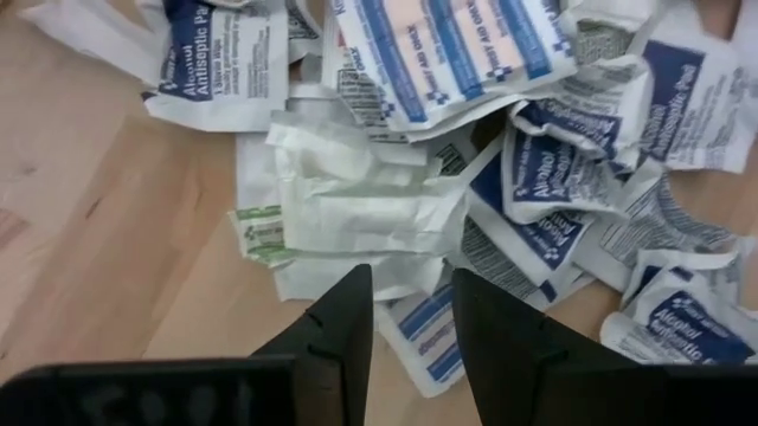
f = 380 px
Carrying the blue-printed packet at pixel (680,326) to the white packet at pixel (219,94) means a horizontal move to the left in the frame.
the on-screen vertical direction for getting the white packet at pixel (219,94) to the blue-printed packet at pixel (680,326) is down
